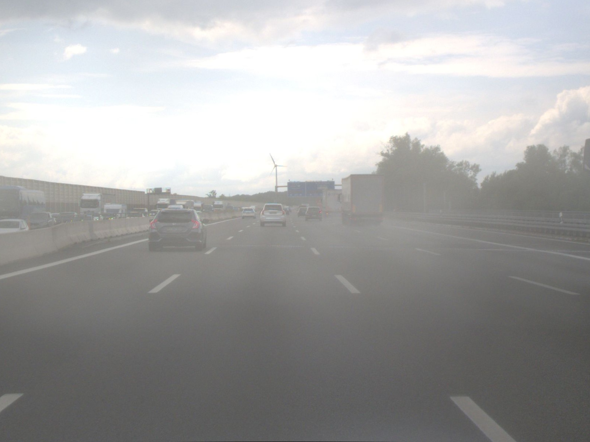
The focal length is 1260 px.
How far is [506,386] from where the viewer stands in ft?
35.9

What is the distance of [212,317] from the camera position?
17678 mm

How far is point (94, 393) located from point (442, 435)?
3.38m

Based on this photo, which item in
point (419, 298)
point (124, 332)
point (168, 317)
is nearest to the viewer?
point (124, 332)

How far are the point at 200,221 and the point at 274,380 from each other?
28.7 metres

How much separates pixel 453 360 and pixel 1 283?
1414cm

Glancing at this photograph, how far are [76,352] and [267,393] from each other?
3.37m

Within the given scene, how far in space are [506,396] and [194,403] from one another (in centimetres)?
254

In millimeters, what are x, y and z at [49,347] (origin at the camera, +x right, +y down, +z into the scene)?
(-2701, 1384, 13901)

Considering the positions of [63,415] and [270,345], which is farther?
[270,345]

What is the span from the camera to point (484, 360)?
41.9 ft

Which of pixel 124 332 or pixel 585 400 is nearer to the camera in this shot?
pixel 585 400

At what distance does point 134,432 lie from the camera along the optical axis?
868cm

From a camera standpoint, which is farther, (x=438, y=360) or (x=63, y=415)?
(x=438, y=360)

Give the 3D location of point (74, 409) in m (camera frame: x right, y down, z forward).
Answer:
(-1.68, 1.43, 9.63)

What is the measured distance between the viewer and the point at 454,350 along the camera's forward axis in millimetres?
13604

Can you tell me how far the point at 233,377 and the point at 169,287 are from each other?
500 inches

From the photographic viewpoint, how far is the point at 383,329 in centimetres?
1581

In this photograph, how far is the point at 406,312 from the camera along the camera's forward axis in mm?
18386

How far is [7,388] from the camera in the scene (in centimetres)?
1075

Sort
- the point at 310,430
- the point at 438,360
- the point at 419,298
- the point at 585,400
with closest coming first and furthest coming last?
the point at 310,430 → the point at 585,400 → the point at 438,360 → the point at 419,298

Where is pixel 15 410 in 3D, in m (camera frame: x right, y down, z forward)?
(-2.14, 1.44, 9.64)

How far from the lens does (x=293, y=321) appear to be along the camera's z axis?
17059 millimetres
